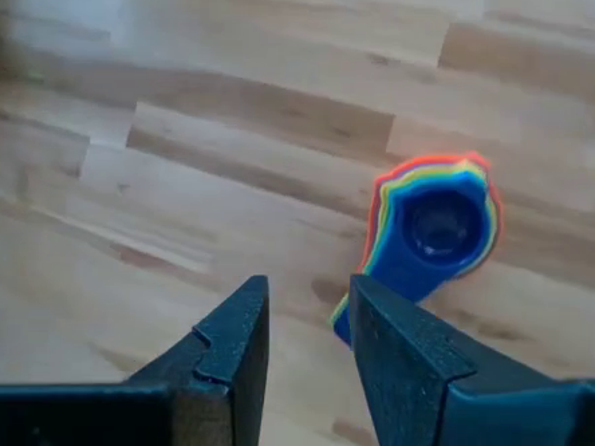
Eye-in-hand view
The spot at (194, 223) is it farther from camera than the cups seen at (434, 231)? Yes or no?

yes

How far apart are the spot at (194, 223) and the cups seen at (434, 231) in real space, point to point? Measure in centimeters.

approx. 20.8 centimeters

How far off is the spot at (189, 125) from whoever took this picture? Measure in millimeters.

approx. 387 millimeters

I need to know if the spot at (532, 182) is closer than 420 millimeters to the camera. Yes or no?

yes

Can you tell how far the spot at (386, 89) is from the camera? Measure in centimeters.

approx. 35.4 centimeters

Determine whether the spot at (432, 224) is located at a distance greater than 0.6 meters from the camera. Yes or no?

no

